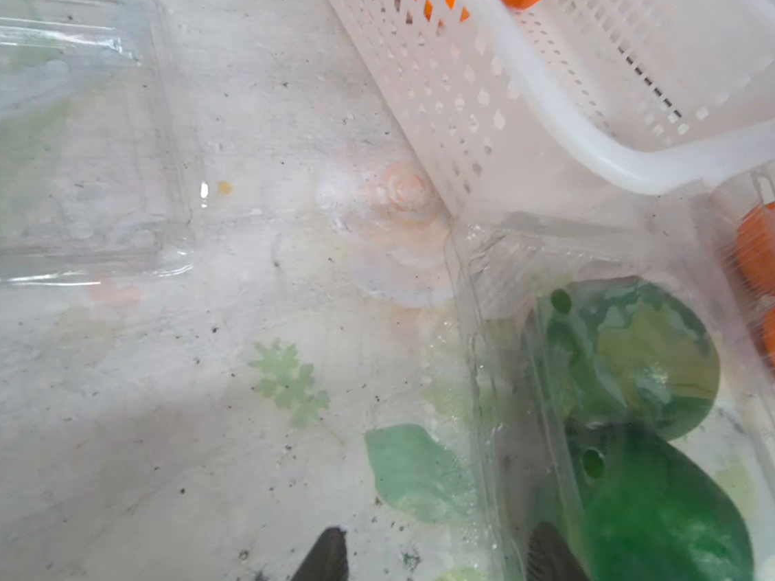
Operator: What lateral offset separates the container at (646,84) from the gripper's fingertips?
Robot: right by 0.153 m
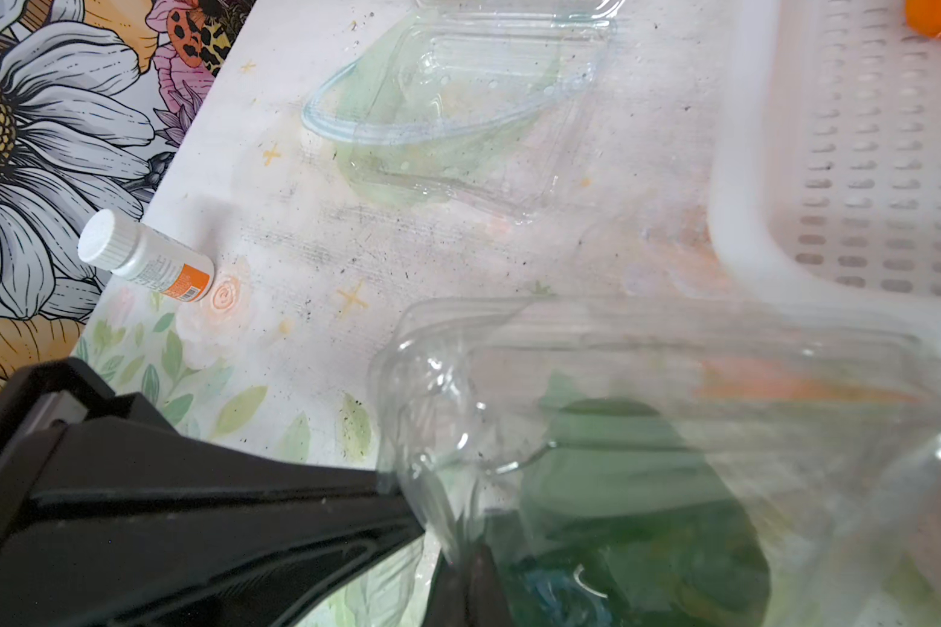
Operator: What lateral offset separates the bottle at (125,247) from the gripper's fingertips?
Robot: left by 0.248 m
